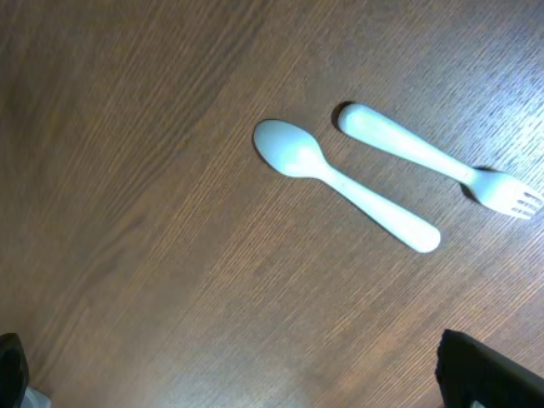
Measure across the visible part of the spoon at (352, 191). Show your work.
True size: about 16.0 cm
Opposite edges: (256, 128), (435, 247)
Size in the image = sqrt((435 - 256)^2 + (247 - 128)^2) = 215 px
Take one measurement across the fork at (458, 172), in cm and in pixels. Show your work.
True size: about 15.8 cm
Opposite edges: (339, 115), (537, 210)
Size in the image = sqrt((537 - 339)^2 + (210 - 115)^2) = 220 px
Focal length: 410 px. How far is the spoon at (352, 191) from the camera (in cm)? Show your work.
Depth = focal length * true size / size in the image = 410 * 16.0 / 215 = 30.5 cm
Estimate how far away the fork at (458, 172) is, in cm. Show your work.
Depth = focal length * true size / size in the image = 410 * 15.8 / 220 = 29.4 cm
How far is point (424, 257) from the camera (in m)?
0.310
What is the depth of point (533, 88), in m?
0.262
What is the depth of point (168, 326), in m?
0.357
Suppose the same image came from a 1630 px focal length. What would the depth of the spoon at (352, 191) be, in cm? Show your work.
Depth = focal length * true size / size in the image = 1630 * 16.0 / 215 = 121.3 cm
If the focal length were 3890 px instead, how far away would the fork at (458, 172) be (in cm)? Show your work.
Depth = focal length * true size / size in the image = 3890 * 15.8 / 220 = 279.4 cm
